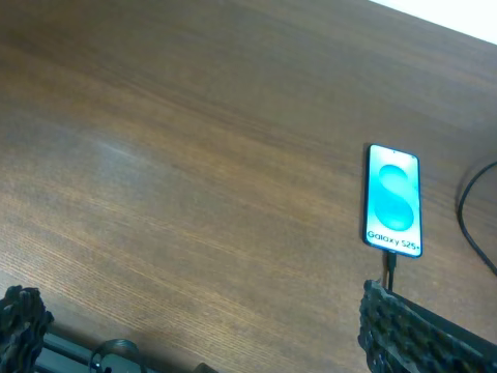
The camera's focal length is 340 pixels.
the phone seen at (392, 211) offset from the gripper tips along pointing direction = 316 mm
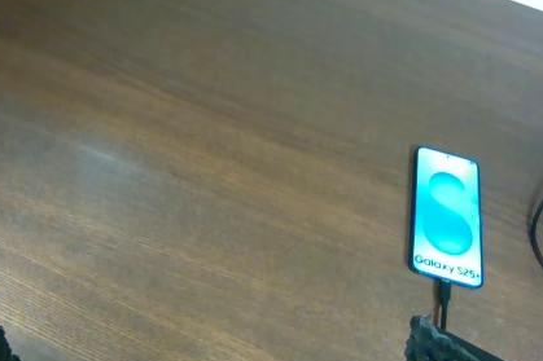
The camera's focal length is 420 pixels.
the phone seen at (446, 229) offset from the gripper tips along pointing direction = 317 mm
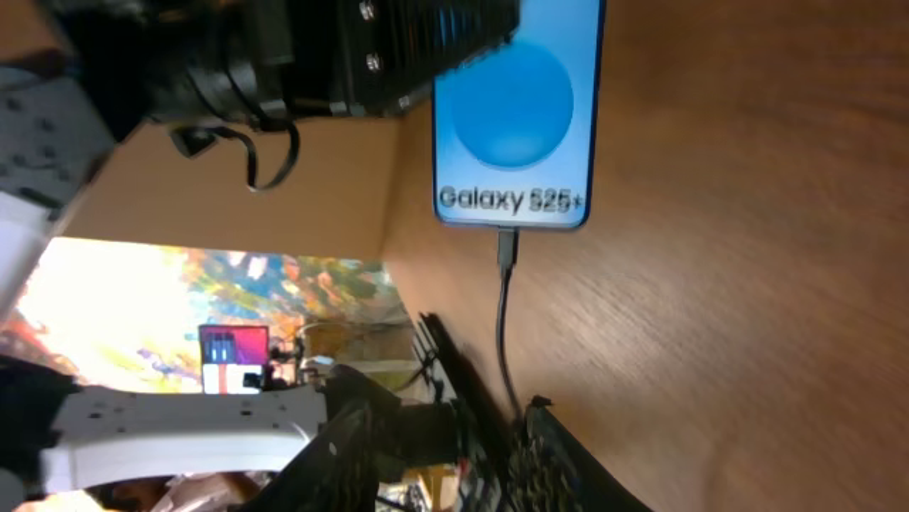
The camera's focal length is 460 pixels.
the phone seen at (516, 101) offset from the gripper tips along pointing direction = 146 mm
